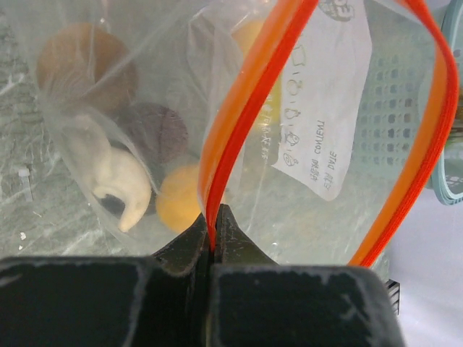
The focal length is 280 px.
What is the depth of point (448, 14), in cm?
34.8
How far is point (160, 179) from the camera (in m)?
0.319
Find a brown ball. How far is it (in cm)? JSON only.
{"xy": [76, 58], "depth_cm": 26.6}
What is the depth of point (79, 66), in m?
0.268
